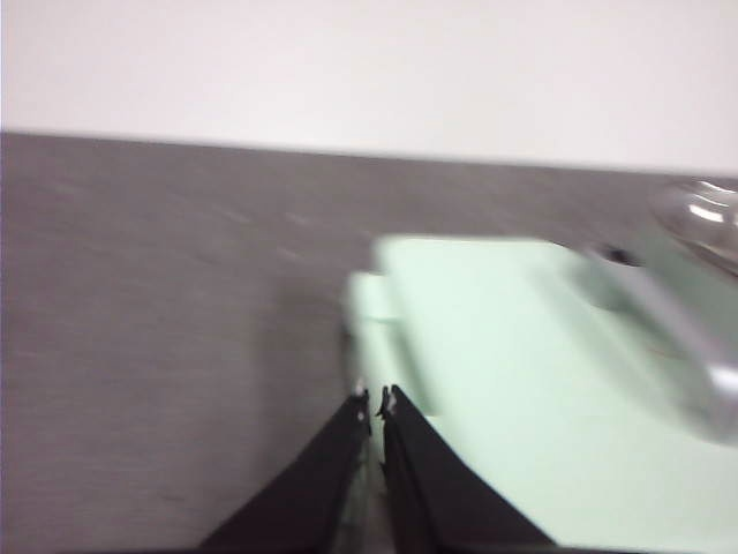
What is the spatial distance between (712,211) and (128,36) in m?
0.622

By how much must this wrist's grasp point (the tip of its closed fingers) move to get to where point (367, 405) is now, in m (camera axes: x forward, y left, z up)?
(0.011, 0.004, -0.003)

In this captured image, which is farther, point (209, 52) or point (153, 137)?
point (153, 137)

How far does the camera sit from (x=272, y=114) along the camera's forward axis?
2.274 ft

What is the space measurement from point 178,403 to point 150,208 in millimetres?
274

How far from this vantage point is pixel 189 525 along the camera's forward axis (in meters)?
0.286

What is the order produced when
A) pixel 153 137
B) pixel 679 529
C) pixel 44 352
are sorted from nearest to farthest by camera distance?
pixel 679 529
pixel 44 352
pixel 153 137

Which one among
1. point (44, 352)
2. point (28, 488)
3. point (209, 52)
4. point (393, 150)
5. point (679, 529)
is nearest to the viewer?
point (679, 529)

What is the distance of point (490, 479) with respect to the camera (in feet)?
0.772

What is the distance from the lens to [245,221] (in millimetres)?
556

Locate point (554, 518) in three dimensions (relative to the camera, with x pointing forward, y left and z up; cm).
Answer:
(22.3, -7.5, -10.2)

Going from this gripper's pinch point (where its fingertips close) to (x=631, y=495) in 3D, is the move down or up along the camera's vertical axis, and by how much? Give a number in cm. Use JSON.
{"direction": "down", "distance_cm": 6.9}

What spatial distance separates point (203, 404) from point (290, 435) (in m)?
0.063

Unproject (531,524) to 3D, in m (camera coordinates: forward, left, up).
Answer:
(0.071, -0.021, -0.033)

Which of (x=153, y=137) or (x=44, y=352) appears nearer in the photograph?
(x=44, y=352)

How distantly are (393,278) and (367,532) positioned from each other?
0.155 meters

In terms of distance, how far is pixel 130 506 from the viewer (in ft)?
0.951

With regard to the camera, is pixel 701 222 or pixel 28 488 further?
pixel 701 222

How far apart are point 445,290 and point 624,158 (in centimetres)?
65.7

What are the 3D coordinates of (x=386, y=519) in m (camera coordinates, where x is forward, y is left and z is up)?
(0.299, -0.005, -0.138)

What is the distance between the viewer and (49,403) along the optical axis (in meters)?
0.337

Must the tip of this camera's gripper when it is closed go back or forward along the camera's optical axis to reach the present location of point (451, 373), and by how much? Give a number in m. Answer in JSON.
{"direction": "forward", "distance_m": 0.162}

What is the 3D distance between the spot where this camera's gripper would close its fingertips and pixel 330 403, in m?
0.254

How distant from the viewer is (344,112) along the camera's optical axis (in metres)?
0.713

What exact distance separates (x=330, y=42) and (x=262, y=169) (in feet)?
0.586

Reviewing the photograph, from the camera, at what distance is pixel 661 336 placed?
0.296m

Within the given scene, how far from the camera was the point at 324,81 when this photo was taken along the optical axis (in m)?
0.682
